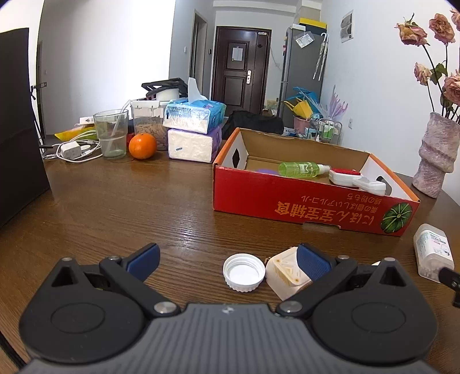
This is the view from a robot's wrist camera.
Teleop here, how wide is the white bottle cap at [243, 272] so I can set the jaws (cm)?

4.1 centimetres

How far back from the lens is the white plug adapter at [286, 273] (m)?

0.176 metres

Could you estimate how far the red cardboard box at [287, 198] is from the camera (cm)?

27.0 centimetres

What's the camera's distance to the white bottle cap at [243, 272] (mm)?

201 millimetres

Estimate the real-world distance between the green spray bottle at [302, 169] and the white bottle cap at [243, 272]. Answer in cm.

26.8 centimetres

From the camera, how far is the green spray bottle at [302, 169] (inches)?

15.8 inches

